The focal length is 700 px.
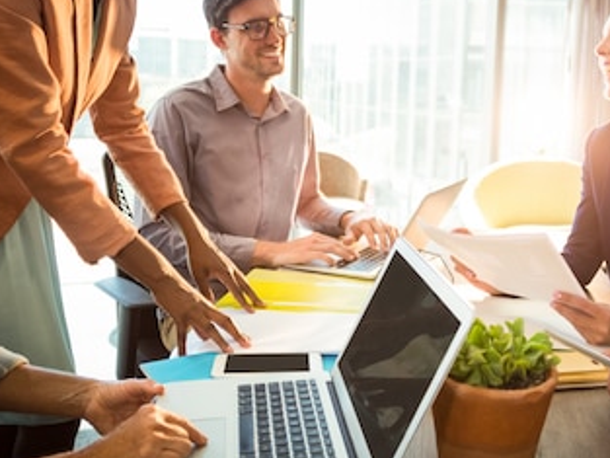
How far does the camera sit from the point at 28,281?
171 centimetres

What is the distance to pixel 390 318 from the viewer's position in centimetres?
107

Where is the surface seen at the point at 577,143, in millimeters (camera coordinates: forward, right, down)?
(4850, 1974, -615)

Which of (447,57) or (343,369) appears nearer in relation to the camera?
(343,369)

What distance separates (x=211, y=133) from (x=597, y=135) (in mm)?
1195

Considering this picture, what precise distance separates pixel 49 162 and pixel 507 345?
974mm

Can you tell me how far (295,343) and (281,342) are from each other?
3cm

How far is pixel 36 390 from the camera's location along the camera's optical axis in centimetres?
123

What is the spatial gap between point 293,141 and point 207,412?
143 centimetres

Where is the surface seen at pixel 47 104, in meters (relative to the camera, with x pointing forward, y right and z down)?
(1.44, -0.50, -0.25)

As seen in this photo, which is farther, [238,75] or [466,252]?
[238,75]

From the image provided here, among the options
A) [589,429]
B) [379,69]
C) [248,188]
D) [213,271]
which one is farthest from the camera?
[379,69]

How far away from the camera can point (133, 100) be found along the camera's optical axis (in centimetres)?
193

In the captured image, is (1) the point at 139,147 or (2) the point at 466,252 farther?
(1) the point at 139,147

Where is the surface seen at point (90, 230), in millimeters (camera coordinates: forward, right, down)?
(1444, -414, 0)

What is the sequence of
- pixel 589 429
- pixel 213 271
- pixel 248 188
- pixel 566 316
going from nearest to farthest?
pixel 589 429, pixel 566 316, pixel 213 271, pixel 248 188

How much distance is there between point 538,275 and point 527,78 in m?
3.85

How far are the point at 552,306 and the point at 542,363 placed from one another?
1.73ft

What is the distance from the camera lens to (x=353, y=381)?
107 cm

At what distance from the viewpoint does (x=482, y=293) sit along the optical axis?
5.36 feet

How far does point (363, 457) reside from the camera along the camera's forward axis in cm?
90

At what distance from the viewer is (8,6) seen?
1.41m

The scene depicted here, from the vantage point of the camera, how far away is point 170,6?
156 inches
